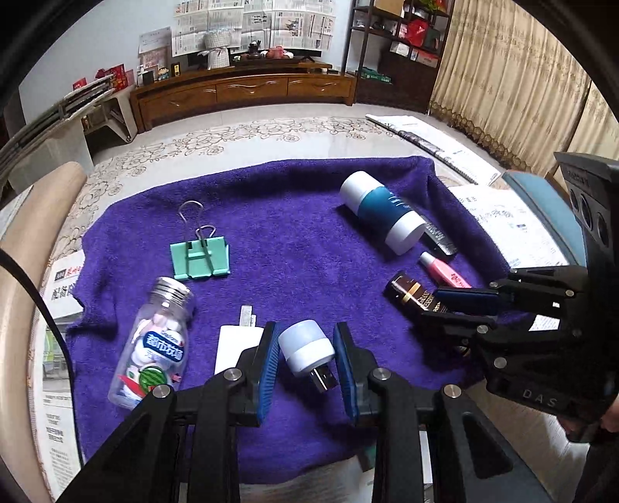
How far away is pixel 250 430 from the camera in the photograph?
10.7 centimetres

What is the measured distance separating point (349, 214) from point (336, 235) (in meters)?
0.032

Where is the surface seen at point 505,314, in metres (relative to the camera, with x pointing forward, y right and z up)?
(0.141, 0.162, -0.037)

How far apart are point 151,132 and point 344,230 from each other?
1.902 metres

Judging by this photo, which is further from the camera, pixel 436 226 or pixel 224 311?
pixel 436 226

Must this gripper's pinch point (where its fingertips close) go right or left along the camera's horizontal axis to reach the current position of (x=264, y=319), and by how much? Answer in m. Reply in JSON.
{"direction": "left", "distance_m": 0.026}

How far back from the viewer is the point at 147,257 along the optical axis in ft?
0.534

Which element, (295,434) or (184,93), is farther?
(184,93)

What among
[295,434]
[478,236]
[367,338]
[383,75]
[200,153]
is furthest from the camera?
[383,75]

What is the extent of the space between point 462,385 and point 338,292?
11.7 cm

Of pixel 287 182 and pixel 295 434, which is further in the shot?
pixel 287 182

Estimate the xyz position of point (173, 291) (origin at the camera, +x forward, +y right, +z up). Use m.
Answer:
(0.124, -0.077, -0.013)

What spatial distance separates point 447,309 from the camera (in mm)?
153

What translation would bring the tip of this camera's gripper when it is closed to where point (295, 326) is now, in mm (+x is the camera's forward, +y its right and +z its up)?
(-18, -5, 7)

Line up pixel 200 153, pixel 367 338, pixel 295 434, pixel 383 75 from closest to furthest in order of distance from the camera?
pixel 295 434
pixel 367 338
pixel 200 153
pixel 383 75

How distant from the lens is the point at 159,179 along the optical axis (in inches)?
9.51

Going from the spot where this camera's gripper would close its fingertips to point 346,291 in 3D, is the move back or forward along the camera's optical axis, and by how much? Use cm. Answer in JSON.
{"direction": "forward", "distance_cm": 3.4}

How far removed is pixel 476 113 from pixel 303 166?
266.7 cm

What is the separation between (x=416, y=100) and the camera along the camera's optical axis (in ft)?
6.266

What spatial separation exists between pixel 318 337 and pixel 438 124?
9.184 ft

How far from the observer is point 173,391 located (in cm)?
6.6

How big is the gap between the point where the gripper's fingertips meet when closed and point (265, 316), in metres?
0.032

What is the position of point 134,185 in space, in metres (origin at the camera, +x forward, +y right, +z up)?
(0.234, -0.220, 0.107)

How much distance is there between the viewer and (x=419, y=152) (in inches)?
13.32

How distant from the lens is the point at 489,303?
12.4cm

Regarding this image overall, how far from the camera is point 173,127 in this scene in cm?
132.3

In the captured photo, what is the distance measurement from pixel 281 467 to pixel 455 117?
2953 mm
